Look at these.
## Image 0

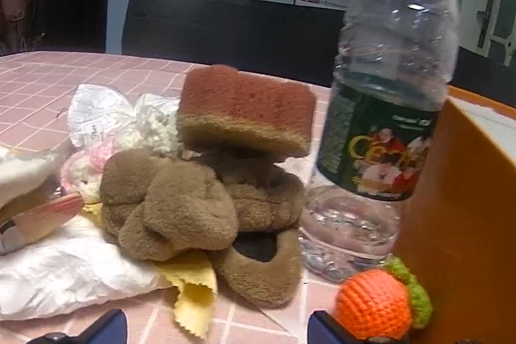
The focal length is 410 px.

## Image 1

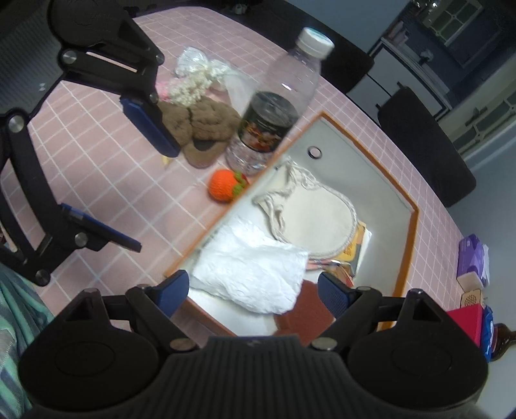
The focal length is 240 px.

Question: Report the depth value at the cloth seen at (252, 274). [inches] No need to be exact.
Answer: 10

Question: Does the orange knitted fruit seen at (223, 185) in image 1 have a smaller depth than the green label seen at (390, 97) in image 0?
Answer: no

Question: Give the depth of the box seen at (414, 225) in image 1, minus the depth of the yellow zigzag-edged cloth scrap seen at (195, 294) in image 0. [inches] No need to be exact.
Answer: 4

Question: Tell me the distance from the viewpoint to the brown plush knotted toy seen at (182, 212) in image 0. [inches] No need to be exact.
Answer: 7

